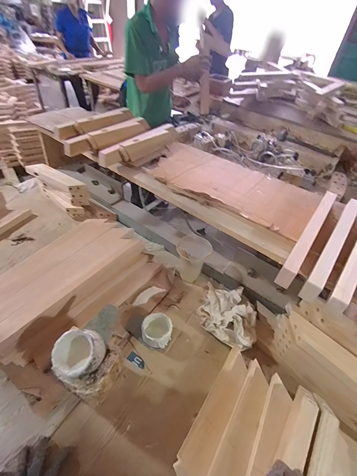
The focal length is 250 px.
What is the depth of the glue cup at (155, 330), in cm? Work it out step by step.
Opposite edges: (157, 312), (157, 349)
Real span: about 10.5 cm
Span in the image = 349 - 312 = 37 px
Depth = focal length * real span / span in the image = 250 * 10.5 / 37 = 70.9 cm
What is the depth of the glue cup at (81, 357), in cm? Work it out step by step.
Opposite edges: (51, 354), (106, 354)
Real span: about 11.1 cm
Span in the image = 106 - 51 = 55 px
Depth = focal length * real span / span in the image = 250 * 11.1 / 55 = 50.5 cm
